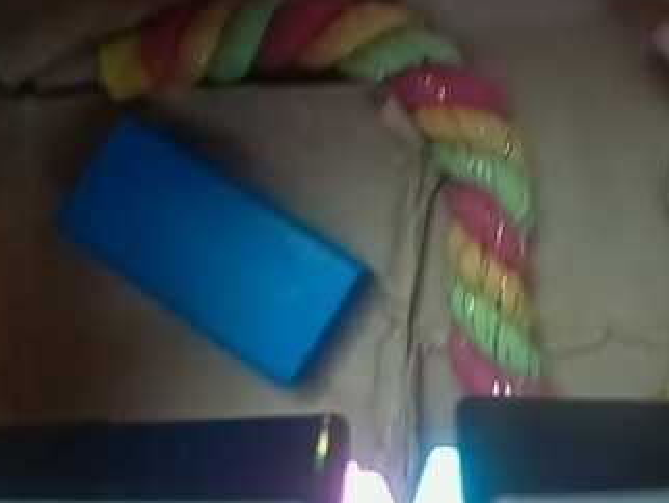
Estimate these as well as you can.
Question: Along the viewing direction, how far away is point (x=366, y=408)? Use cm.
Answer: Depth: 15.2 cm.

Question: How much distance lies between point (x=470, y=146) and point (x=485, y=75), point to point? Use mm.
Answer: 24 mm

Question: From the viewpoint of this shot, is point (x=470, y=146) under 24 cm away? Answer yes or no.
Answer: yes

